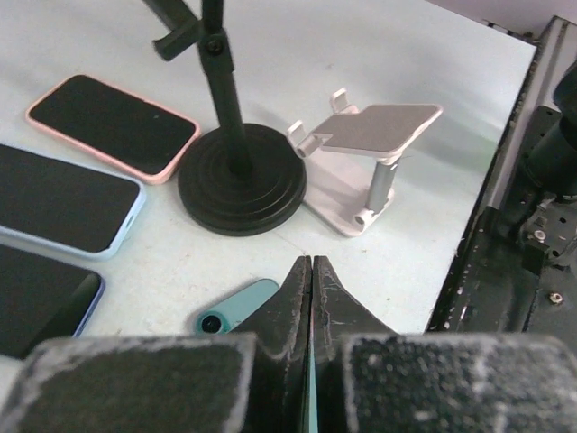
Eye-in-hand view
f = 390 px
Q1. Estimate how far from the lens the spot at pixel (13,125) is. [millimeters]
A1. 376 mm

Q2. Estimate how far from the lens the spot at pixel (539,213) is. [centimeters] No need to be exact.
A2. 34 cm

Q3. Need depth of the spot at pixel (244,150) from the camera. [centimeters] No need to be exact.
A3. 31 cm

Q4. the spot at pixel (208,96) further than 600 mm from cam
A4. no

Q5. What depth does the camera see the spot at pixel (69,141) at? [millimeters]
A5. 358 mm

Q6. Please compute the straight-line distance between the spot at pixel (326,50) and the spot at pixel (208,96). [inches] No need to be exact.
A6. 6 in

